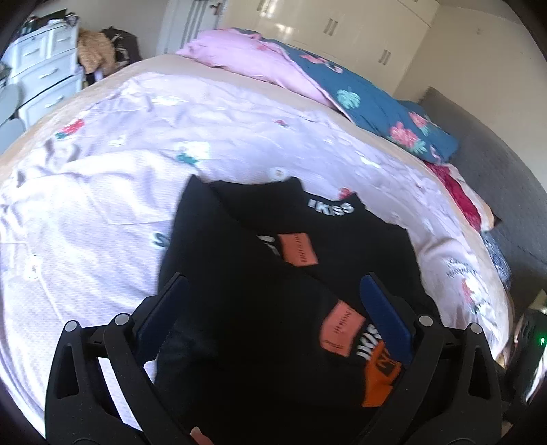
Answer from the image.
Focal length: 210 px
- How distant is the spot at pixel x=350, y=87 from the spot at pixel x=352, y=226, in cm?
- about 88.0 centimeters
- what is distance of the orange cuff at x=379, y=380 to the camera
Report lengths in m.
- about 0.165 meters
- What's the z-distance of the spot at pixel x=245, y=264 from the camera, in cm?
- about 20.9 centimeters
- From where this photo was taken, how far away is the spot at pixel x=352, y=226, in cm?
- about 33.6 centimeters
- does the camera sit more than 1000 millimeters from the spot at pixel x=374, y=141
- no
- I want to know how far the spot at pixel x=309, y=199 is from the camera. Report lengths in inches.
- about 13.3 inches
